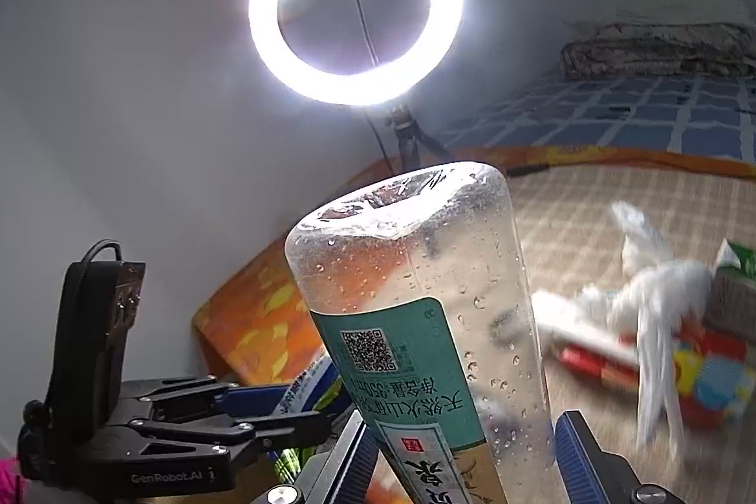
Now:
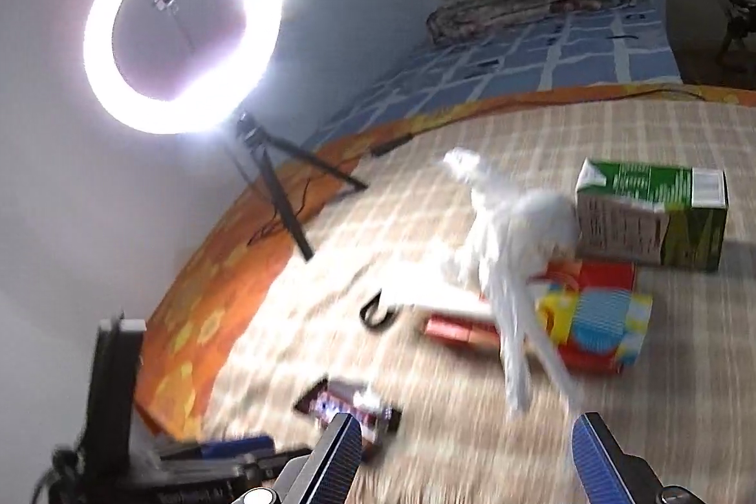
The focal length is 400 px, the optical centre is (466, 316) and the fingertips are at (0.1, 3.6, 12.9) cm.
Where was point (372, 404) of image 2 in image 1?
[495, 412]
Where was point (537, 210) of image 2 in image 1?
[692, 279]
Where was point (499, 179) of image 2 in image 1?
[659, 241]
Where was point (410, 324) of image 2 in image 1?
[538, 346]
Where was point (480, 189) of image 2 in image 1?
[637, 244]
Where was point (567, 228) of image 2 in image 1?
[705, 298]
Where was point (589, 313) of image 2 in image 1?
[709, 375]
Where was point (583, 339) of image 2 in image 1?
[701, 396]
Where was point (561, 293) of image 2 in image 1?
[689, 353]
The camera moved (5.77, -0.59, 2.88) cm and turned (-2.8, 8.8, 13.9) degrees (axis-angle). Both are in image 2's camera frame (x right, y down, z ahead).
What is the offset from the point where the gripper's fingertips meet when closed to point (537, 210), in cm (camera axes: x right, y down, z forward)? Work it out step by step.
In image 1: (692, 279)
Lens distortion: too large to triangulate
Estimated depth ~ 21.6 cm
Right of the camera ~ 4.0 cm
Down from the camera ~ -5.9 cm
Offset = (right, down, depth) - fingertips = (4.0, -5.9, 21.6) - (0.1, 3.6, 12.9) = (3.9, -9.5, 8.7) cm
Between the fingers? no
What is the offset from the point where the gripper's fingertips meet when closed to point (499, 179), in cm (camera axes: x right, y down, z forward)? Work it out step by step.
In image 1: (659, 241)
Lens distortion: too large to triangulate
Estimated depth ~ 24.9 cm
Right of the camera ~ 2.2 cm
Down from the camera ~ -8.9 cm
Offset = (right, down, depth) - fingertips = (2.2, -8.9, 24.9) - (0.1, 3.6, 12.9) = (2.1, -12.5, 12.0) cm
Between the fingers? no
